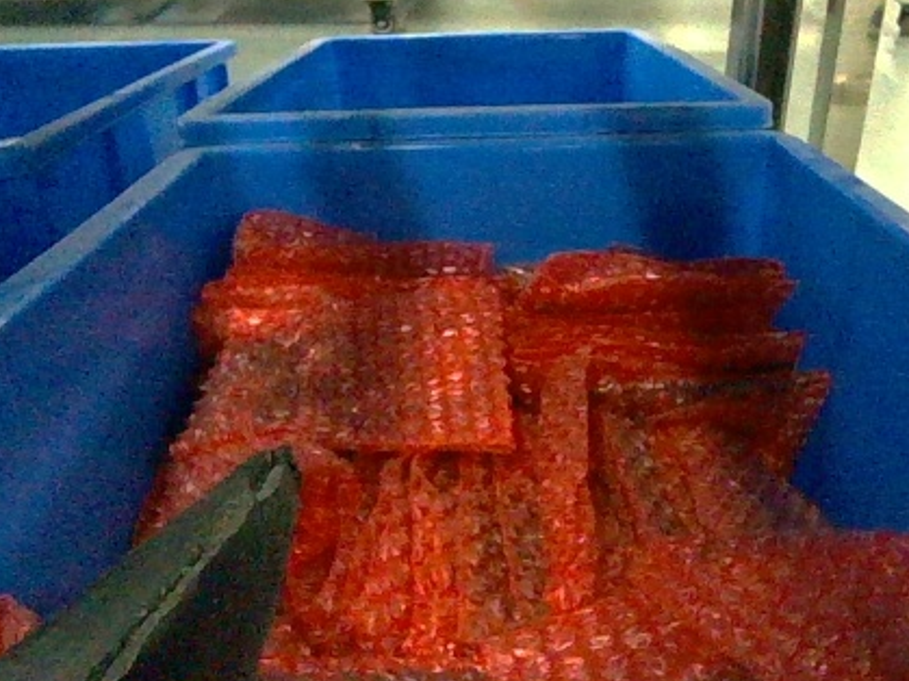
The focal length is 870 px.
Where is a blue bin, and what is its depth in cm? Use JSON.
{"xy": [584, 83], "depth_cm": 96.6}
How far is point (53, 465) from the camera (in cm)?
29.6
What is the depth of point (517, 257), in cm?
52.9
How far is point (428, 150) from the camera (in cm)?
49.9
